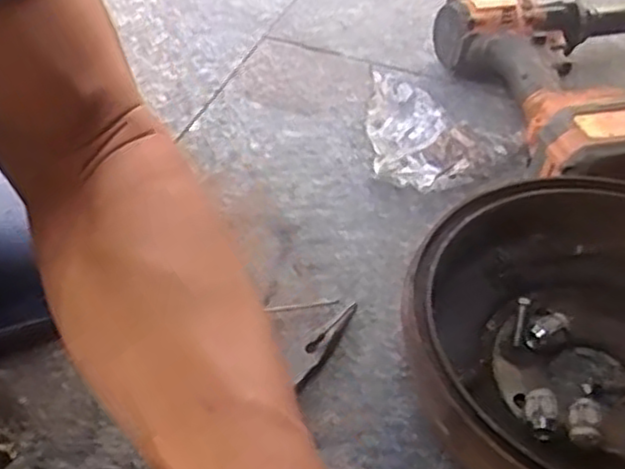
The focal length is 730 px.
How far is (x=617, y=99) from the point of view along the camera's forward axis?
60.8cm

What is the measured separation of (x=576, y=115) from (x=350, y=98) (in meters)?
0.219

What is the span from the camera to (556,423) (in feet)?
1.452

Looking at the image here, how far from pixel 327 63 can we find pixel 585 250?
33.0cm

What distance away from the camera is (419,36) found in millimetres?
806

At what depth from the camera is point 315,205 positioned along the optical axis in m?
0.618

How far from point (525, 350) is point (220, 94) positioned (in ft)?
1.259

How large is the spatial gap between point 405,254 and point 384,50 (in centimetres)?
30.6

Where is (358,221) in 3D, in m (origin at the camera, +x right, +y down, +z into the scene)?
(0.037, -0.010, 0.601)

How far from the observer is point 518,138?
2.157ft

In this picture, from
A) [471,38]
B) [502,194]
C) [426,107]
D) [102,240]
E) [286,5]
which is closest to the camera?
[102,240]

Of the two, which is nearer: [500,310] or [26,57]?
[26,57]

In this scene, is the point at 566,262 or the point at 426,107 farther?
the point at 426,107

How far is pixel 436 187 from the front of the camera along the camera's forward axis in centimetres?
62.4

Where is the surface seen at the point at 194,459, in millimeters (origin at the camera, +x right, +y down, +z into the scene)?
(-36, 68, 215)

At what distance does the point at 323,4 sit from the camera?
849 mm

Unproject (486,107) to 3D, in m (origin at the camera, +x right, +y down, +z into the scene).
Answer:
(0.171, -0.124, 0.743)

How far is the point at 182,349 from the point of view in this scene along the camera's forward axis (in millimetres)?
239

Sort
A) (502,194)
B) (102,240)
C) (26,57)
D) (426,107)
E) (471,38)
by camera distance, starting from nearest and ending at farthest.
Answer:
(26,57)
(102,240)
(502,194)
(426,107)
(471,38)

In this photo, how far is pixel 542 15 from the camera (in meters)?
0.720

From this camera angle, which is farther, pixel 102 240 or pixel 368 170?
pixel 368 170

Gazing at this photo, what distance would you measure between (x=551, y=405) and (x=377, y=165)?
269 mm

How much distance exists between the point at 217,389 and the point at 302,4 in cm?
68.8
